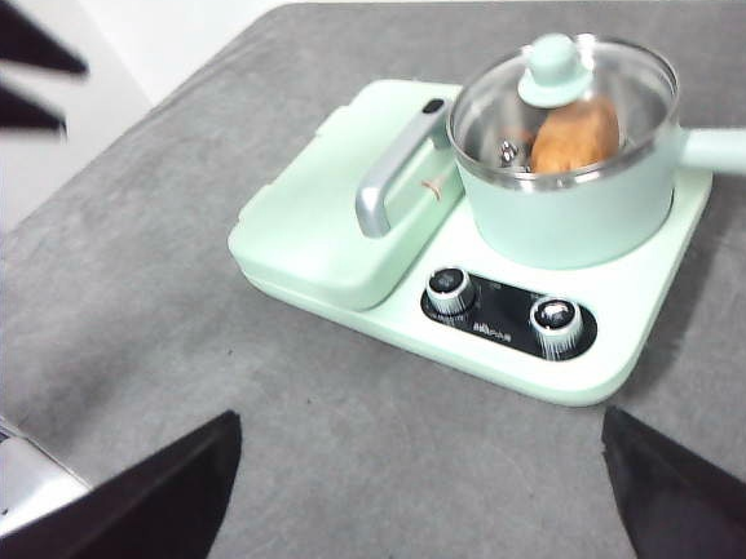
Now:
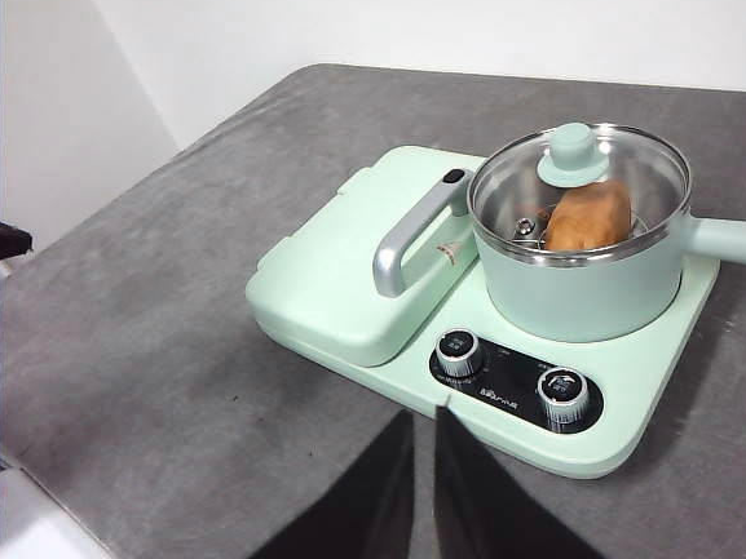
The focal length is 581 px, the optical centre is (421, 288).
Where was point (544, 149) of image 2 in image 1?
[525, 68]
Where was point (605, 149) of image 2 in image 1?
[588, 63]
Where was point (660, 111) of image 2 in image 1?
[647, 26]
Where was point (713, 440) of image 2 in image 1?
[709, 358]
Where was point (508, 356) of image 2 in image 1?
[499, 290]
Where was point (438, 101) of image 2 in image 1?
[416, 33]
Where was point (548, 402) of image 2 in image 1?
[542, 332]
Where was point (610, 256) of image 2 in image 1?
[598, 176]
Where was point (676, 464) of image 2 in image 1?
[674, 383]
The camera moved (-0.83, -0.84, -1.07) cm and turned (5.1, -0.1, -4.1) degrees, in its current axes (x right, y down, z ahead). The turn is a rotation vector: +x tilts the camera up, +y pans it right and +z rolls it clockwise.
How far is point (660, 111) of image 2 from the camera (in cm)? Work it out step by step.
Same point in image 1: (647, 26)
Lens distortion: small
With the camera's turn undone = (647, 26) rotated by (-5.1, 0.1, 4.1) degrees = (656, 102)
Parallax in y = 102 − 111 = -9 px, too small to triangulate
Depth by eye ≈ 72.1 cm
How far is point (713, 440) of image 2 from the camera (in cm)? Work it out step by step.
Same point in image 1: (709, 358)
Lens distortion: small
With the camera's turn undone = (709, 358) rotated by (-5.1, 0.1, 4.1) degrees = (707, 432)
Parallax in y = 432 − 440 = -8 px, too small to triangulate
Depth by eye ≈ 41.5 cm
